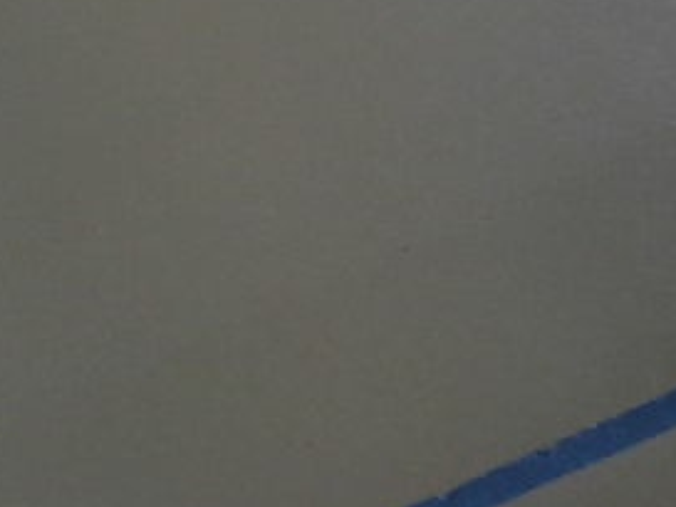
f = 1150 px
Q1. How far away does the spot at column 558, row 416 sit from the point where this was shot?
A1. About 34.0 centimetres.

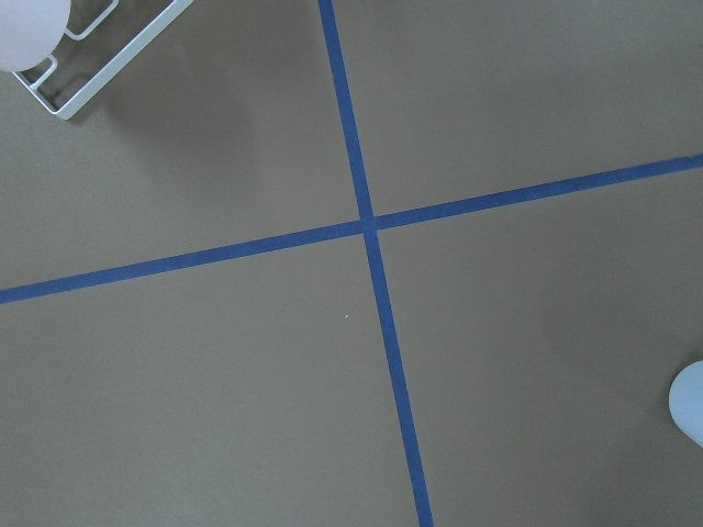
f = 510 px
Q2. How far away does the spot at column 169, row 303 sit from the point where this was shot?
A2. About 37.3 centimetres.

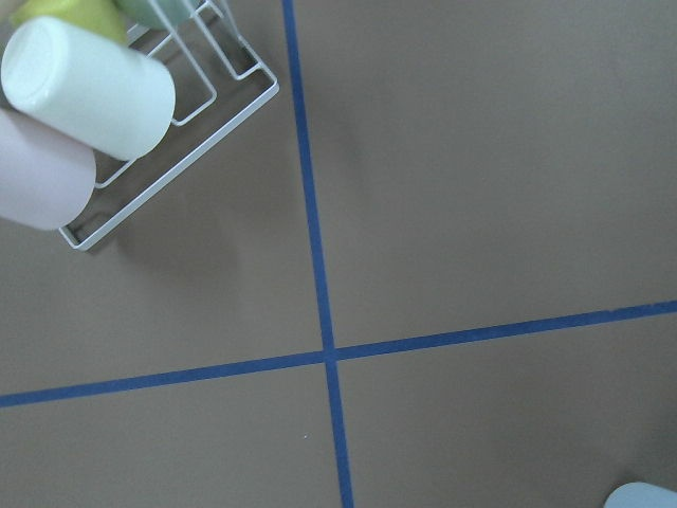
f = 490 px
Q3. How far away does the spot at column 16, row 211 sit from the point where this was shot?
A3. About 31.6 centimetres.

